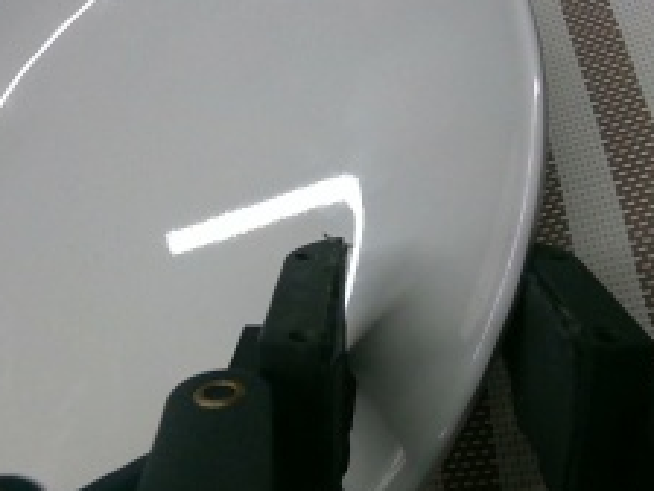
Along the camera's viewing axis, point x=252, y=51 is 6.5 in out.
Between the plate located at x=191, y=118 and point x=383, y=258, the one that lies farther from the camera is the plate located at x=191, y=118.
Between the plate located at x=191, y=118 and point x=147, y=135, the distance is 0.6 in.
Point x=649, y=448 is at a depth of 2.6 in.
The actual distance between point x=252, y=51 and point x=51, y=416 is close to 3.9 in.
